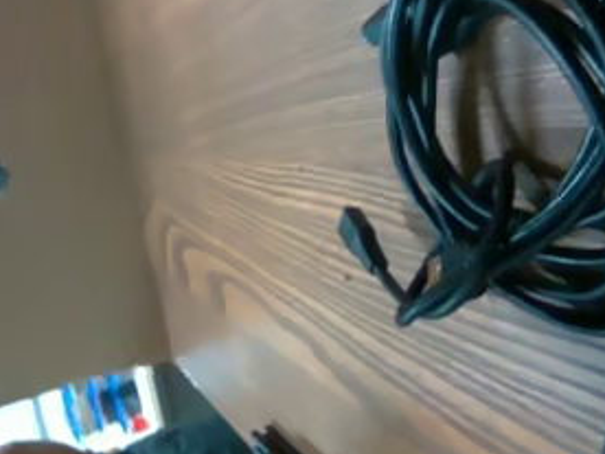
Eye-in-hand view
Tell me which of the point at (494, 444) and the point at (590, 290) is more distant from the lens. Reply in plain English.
The point at (494, 444), I'd say.

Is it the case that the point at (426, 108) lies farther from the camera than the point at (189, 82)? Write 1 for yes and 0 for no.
0

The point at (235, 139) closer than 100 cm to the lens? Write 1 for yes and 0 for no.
1

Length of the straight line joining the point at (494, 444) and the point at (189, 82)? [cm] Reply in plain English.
Around 39.0 cm, point to point.

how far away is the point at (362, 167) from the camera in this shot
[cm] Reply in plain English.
It's roughly 35.5 cm from the lens.

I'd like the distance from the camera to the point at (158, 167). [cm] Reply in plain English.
The depth is 78.0 cm.

